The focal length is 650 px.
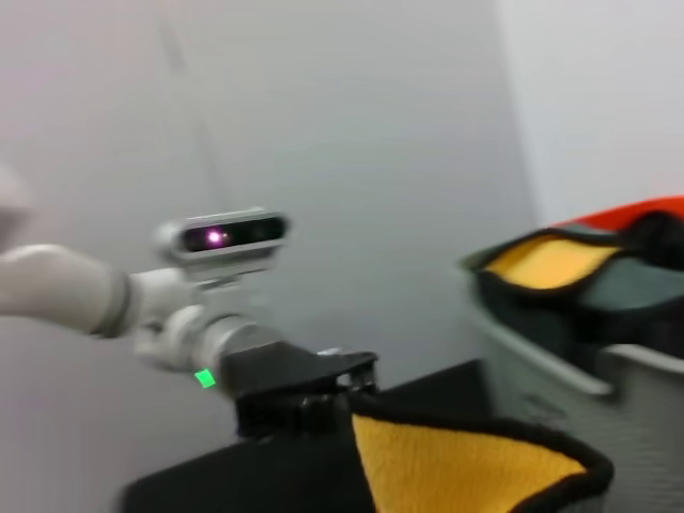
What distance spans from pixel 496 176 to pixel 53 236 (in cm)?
53.5

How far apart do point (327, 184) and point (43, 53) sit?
1.093ft

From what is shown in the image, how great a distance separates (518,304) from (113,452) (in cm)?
51.7

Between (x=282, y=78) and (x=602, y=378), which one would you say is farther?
(x=282, y=78)

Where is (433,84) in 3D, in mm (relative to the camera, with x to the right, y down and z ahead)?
(103, -214, 799)

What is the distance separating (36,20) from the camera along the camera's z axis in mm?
671

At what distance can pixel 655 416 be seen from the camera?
346 mm

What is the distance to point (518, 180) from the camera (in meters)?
0.849

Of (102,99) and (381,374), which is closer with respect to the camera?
(102,99)

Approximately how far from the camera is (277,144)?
2.493 feet

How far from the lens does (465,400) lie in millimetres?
754

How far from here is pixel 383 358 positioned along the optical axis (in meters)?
0.835

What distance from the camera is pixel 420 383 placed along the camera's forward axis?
0.821 metres

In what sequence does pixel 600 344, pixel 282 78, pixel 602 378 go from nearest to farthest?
1. pixel 602 378
2. pixel 600 344
3. pixel 282 78

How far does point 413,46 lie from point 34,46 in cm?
41.8

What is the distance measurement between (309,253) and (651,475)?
0.492 m

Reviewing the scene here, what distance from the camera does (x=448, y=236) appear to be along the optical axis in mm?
835

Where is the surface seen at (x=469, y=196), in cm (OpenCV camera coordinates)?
(15.5, -8.1, 83.4)

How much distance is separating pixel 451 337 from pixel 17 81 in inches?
23.07

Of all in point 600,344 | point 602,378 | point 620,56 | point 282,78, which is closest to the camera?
point 602,378

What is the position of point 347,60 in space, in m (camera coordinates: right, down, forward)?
(-0.002, -0.234, 0.766)

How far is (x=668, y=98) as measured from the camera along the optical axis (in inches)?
24.21
